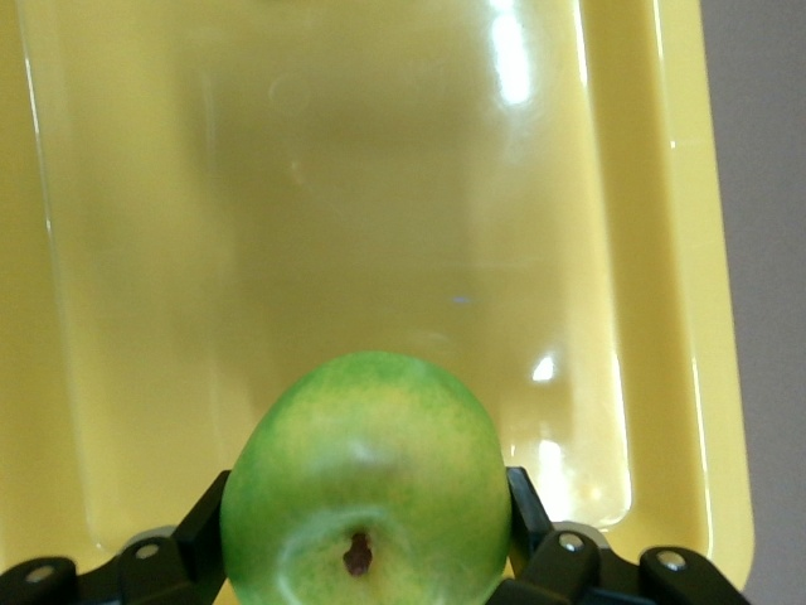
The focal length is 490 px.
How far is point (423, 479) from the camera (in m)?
0.11
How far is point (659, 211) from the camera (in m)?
0.15
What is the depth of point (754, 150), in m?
0.16
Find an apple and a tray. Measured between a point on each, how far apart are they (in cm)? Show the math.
Apple: at (368, 492), depth ~ 10.8 cm
Tray: at (253, 192), depth ~ 18.6 cm
Offset in the image plane ~ 9.8 cm
Depth offset = 18.6 - 10.8 = 7.8 cm
Distance = sqrt(offset in the image plane**2 + depth offset**2) = sqrt(9.8**2 + 7.8**2) = 12.5 cm
